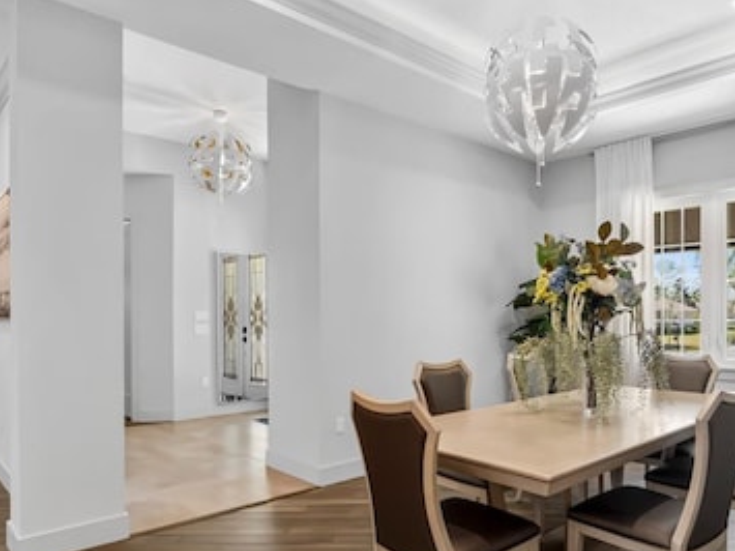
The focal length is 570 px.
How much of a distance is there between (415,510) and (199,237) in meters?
5.72

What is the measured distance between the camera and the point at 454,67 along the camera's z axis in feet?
13.2

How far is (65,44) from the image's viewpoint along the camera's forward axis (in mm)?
3225

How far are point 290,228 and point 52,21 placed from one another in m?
1.83

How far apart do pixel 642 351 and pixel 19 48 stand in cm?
341

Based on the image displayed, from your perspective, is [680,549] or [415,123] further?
[415,123]

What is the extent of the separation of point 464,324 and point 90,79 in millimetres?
3270

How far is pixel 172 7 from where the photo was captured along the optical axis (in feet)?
10.5

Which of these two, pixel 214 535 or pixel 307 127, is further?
pixel 307 127

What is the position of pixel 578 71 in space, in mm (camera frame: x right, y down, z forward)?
(1015, -964, 2671)

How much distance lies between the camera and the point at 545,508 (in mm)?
3178

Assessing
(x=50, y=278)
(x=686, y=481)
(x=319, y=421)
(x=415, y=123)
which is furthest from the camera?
(x=415, y=123)

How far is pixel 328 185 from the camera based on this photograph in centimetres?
426

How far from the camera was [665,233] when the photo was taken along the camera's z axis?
490cm

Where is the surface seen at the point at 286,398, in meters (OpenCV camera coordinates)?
(-0.59, 0.95, 4.40)

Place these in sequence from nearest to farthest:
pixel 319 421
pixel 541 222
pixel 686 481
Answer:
pixel 686 481 → pixel 319 421 → pixel 541 222

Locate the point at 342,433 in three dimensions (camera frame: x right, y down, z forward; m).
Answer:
(-0.17, 1.19, 4.21)

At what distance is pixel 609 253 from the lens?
255 cm

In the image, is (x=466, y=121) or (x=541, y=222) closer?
(x=466, y=121)

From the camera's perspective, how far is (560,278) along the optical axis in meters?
2.60

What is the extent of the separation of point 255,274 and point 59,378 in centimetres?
450

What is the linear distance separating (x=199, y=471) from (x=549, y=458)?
3304mm

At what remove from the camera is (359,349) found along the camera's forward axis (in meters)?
4.34
